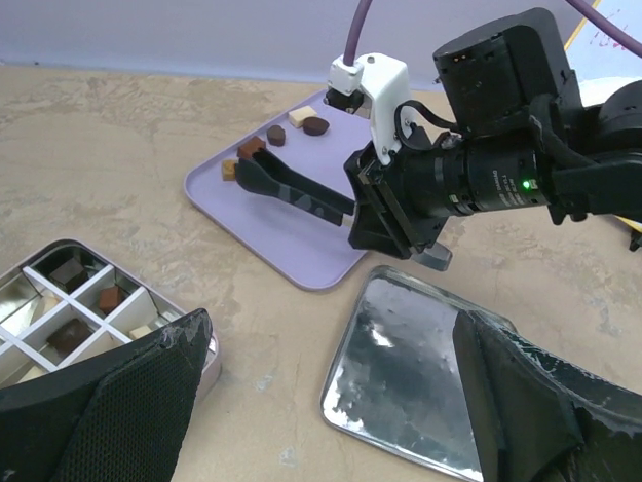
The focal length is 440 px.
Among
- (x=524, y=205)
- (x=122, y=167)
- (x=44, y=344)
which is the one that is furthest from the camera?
(x=122, y=167)

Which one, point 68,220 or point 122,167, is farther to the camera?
point 122,167

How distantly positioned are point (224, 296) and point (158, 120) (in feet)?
0.887

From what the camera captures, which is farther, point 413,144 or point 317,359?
point 317,359

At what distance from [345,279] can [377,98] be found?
24.1 cm

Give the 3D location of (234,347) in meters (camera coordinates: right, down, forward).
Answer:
(-0.082, 0.103, 0.433)

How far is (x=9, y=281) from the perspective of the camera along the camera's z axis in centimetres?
39.3

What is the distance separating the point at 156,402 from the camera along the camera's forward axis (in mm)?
111

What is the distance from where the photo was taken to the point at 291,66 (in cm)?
68.9

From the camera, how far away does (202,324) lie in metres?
0.141

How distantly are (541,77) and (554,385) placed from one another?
21.4 cm

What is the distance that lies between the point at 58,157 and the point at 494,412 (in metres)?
0.558

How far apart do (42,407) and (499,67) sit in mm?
255

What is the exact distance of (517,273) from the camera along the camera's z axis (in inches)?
21.40

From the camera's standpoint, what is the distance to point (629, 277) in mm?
574

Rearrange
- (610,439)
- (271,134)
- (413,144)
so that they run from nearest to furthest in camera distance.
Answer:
(610,439), (413,144), (271,134)

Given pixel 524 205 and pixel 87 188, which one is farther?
pixel 87 188

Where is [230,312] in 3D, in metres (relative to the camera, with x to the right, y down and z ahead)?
(-0.089, 0.072, 0.454)

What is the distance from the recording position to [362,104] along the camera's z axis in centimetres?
31.7

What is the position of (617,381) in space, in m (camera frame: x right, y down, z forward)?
(0.346, 0.164, 0.477)

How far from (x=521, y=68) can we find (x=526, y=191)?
0.075 metres

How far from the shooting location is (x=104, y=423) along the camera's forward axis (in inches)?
3.52

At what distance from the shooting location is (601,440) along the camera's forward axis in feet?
0.210
